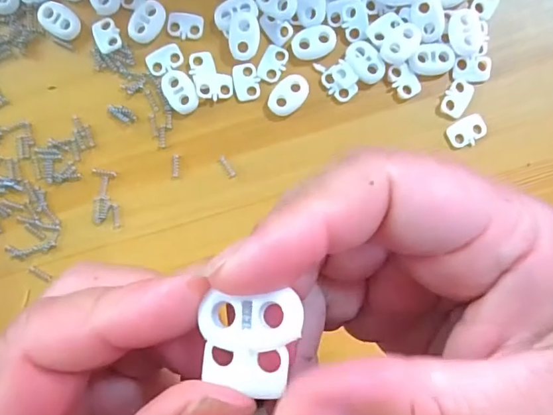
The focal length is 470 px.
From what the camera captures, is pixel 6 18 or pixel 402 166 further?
pixel 6 18

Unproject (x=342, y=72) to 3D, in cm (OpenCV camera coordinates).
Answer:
(3.3, -6.8, 23.7)

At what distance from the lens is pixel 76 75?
0.796 ft

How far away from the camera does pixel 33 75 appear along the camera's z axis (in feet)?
0.80

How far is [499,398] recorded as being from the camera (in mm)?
92

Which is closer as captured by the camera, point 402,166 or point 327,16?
point 402,166

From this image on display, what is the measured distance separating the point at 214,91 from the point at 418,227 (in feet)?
0.55

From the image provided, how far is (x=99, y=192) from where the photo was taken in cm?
24.0

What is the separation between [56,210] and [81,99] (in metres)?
0.06

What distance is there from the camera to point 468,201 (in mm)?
96

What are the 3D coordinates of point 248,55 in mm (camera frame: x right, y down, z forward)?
(-14, -77, 239)

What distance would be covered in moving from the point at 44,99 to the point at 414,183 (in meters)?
0.21

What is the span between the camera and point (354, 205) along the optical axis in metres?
0.10

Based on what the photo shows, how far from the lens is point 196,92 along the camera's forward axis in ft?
0.78

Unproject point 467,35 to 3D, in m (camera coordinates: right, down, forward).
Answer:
(0.094, -0.085, 0.233)

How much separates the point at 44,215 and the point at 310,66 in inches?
6.13

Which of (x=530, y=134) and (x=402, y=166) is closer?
(x=402, y=166)

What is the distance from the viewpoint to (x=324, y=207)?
0.09 m

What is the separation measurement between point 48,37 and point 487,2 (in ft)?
0.73

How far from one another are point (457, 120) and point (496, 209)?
6.06 inches

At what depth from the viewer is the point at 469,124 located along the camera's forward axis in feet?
0.78
